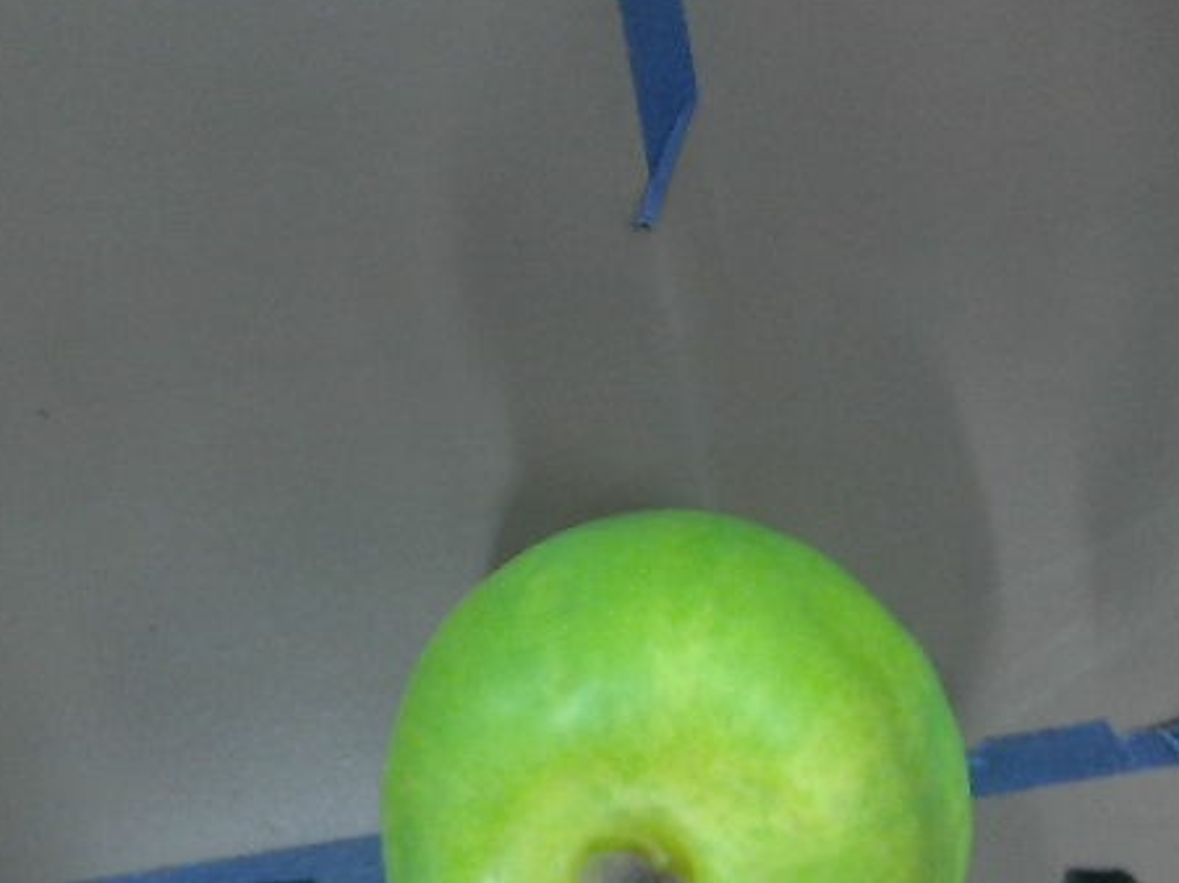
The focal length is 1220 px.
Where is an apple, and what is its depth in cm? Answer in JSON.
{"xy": [678, 792], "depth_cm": 14.2}
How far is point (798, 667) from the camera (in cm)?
14.5
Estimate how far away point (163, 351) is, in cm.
20.5
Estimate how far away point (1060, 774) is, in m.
0.203
